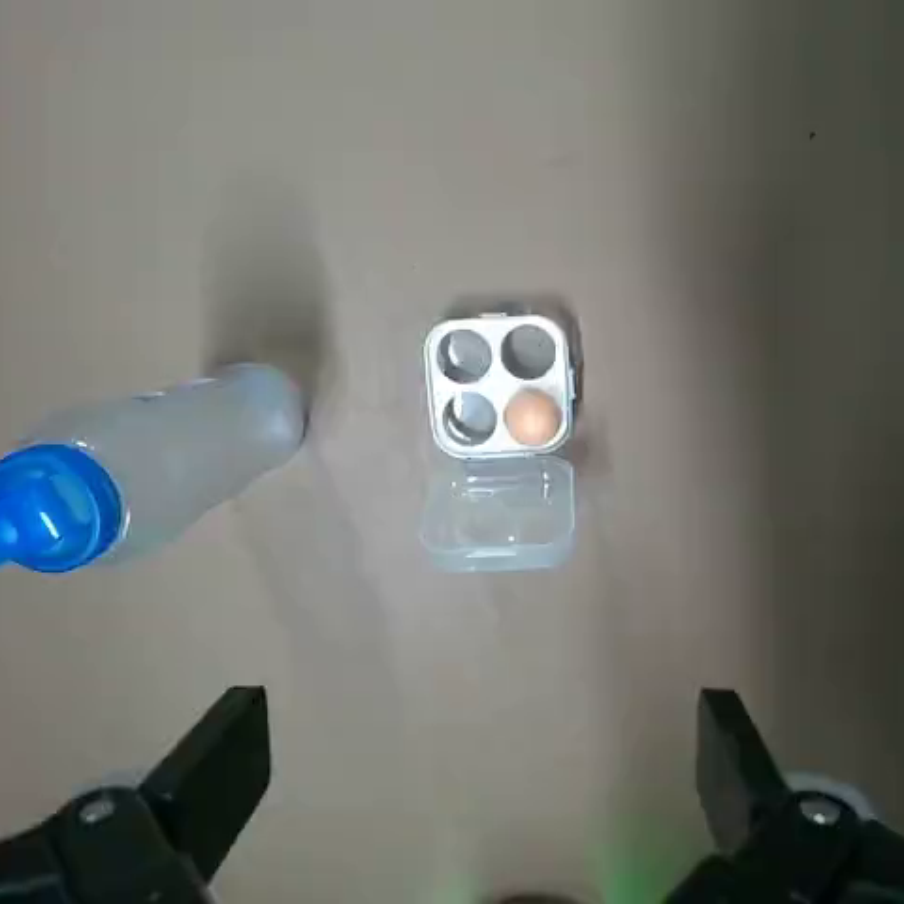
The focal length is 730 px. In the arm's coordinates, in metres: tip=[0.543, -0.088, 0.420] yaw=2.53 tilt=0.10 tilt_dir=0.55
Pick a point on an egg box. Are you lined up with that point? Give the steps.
Egg box: pixel (500, 390)
Going straight down, the gripper lands at: (545, 416)
Offset right in the picture ≈ -0.034 m
Offset up in the picture ≈ 0.018 m
Picture right, in the arm's axes = (cos(yaw), sin(yaw)) = (cos(2.53), sin(2.53)) = (-0.819, 0.574)
Picture up, in the arm's axes = (-sin(yaw), cos(yaw)) = (-0.574, -0.819)
Move = offset right × picture right + offset up × picture up = -0.034 × (-0.819, 0.574) + 0.018 × (-0.574, -0.819) = (0.018, -0.034) m
New position = tip + move = (0.543, -0.088) + (0.018, -0.034) = (0.561, -0.122) m
Length of the move = √(0.018² + (-0.034)²) = 0.038 m
Lined up (within 0.02 m)? 0.038 ≥ 0.02, so no
